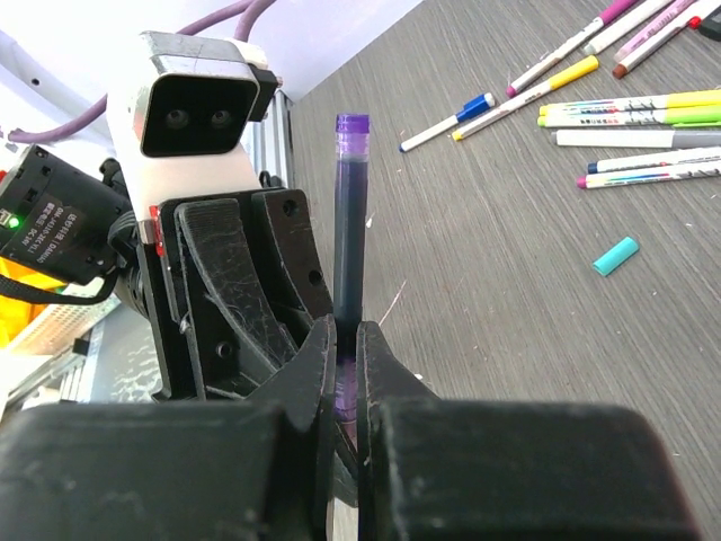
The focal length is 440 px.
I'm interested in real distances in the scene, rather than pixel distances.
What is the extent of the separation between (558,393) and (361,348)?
24.4 cm

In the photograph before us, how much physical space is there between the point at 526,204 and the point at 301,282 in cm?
27.4

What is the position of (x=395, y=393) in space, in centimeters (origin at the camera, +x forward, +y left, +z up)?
(8.3, -0.8, -2.2)

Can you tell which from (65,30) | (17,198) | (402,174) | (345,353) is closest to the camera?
(345,353)

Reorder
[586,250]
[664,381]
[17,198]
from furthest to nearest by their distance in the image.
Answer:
[586,250] > [664,381] > [17,198]

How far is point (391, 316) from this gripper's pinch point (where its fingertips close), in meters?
0.281

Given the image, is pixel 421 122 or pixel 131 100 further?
pixel 421 122

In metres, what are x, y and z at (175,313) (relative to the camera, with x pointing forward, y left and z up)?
(0.182, 0.074, -0.016)

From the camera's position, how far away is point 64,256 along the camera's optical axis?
21.2cm

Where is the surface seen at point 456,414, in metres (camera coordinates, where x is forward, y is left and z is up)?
(0.033, -0.008, -0.010)

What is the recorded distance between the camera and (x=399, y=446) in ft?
0.130

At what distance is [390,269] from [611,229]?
199mm

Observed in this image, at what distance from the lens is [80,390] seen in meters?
0.759

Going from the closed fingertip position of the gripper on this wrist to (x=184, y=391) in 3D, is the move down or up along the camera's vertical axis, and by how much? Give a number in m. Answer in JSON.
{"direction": "down", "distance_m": 0.033}

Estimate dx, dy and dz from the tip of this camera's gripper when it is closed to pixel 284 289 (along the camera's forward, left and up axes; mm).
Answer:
(35, 27, 12)

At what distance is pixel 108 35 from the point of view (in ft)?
1.991

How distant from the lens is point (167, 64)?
0.153 metres

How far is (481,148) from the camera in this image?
443 millimetres

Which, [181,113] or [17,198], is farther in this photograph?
[17,198]

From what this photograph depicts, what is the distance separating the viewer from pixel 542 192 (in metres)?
0.382

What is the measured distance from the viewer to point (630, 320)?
0.988 ft

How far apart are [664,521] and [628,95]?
1.423ft

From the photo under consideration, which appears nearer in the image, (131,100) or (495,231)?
(131,100)

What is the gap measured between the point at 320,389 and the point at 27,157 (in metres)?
0.195

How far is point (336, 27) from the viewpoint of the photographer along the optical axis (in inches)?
26.55

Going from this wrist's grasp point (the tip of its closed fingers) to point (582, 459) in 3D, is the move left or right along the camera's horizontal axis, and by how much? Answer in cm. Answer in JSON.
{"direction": "right", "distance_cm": 1.8}

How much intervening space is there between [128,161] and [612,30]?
425 millimetres
